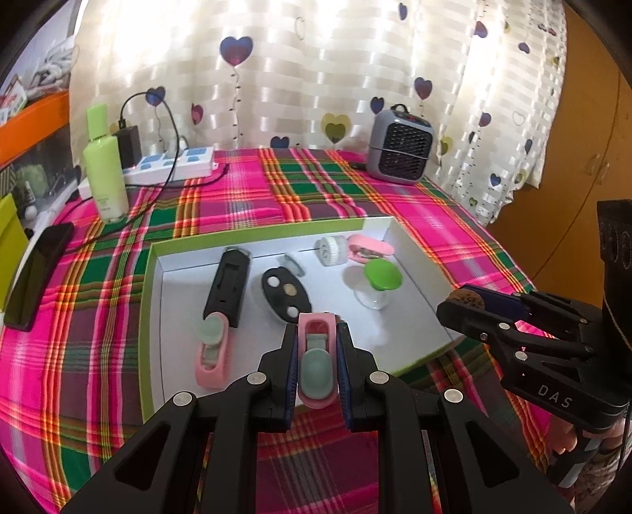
Of the surface at 240,392 and the surface at 343,228, which one is farther from the camera? Probably the surface at 343,228.
Guess how far the surface at 222,402 is from the lens. Round it. I'd estimate 6 centimeters.
Kindly provide the distance between the surface at 148,277 and the surface at 190,371. Round it. approx 8 centimeters
